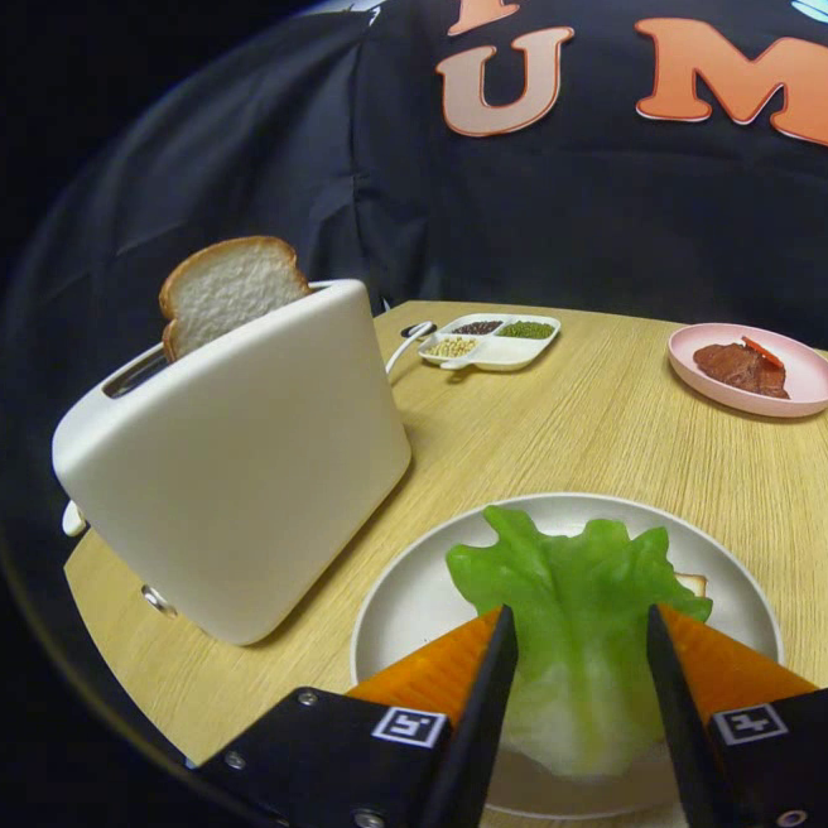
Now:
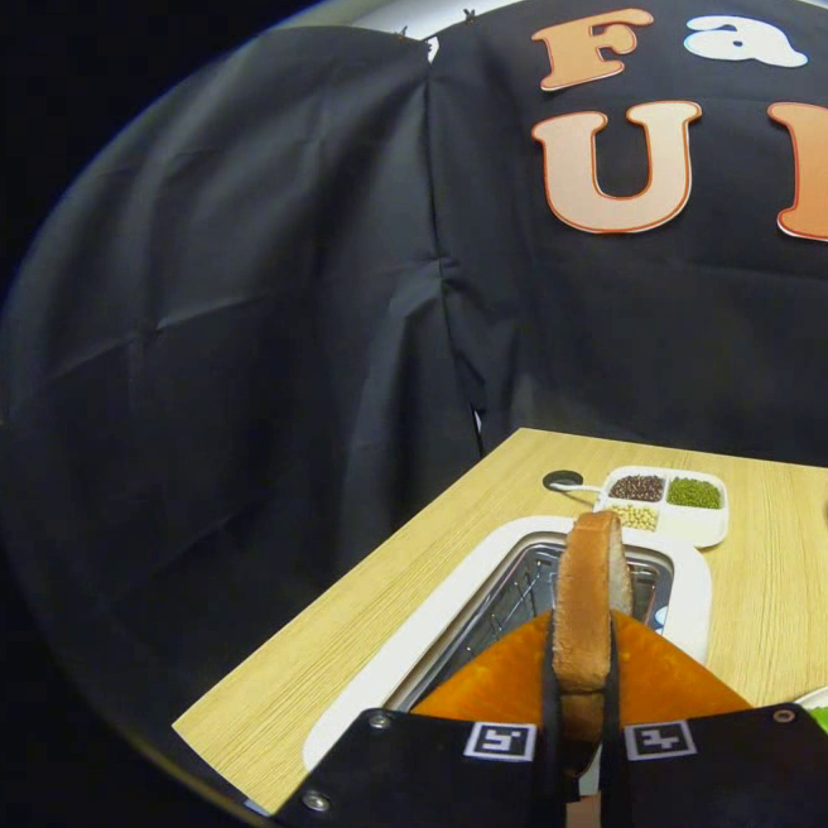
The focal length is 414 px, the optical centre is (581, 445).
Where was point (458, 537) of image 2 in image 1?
hidden
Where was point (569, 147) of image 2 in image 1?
[464, 74]
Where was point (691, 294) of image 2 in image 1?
[562, 177]
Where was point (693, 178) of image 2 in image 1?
[562, 83]
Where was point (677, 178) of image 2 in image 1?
[548, 84]
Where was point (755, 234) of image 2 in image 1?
[618, 121]
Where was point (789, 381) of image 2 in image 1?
[659, 249]
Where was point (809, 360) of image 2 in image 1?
[678, 227]
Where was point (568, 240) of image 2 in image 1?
[460, 145]
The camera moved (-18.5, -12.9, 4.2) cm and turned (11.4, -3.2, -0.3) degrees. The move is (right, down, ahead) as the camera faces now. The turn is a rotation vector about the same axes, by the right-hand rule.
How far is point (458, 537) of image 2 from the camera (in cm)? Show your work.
Match in image 1: hidden, so can't triangulate
Depth by eye ≈ 45.7 cm
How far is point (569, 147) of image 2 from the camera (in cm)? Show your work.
Match in image 1: (464, 74)
Lens distortion: too large to triangulate
Depth by eye ≈ 60.1 cm
